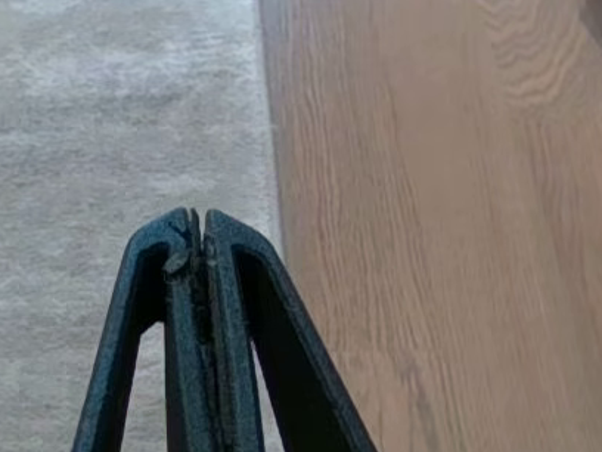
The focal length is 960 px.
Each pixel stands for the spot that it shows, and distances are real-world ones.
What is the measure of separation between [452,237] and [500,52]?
0.980ft

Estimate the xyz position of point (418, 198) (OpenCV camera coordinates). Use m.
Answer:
(0.115, -0.025, 1.035)

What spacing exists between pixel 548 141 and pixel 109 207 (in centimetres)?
47.8

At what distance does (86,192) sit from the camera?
39.21 inches

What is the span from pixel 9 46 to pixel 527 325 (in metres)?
0.68

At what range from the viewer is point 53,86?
110.4cm

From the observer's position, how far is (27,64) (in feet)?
3.69

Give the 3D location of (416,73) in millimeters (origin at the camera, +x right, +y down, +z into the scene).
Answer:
(126, -173, 1165)

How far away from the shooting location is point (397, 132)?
1095mm

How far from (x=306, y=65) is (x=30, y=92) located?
325mm

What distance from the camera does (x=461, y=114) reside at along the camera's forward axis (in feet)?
3.69

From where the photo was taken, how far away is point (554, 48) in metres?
1.21

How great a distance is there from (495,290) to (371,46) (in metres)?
0.37

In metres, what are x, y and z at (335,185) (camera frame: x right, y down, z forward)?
(0.031, -0.040, 1.039)

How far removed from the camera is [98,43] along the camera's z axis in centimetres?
115.7

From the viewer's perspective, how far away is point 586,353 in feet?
3.02

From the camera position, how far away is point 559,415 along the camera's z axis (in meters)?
0.88
